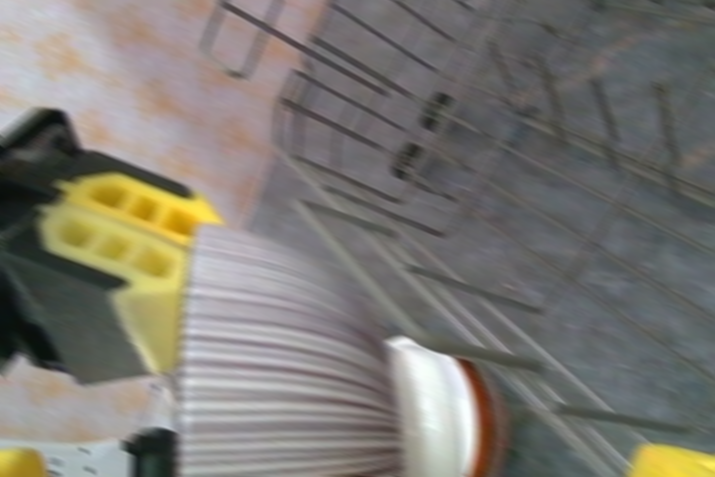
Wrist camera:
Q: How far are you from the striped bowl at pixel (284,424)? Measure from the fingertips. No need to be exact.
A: 1 centimeter.
